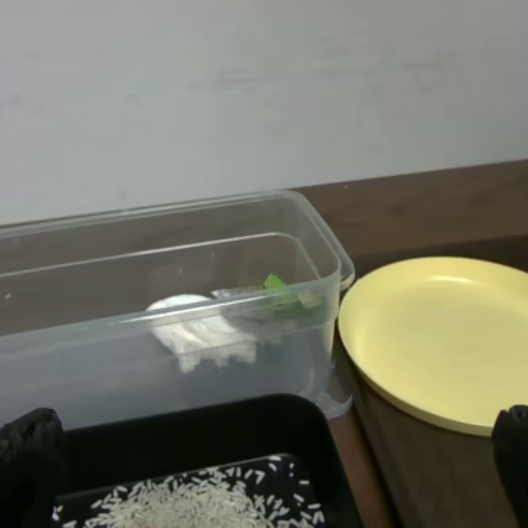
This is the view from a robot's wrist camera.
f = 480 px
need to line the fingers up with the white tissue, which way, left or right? It's left for the white tissue.
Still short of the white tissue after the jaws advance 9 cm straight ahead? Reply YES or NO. YES
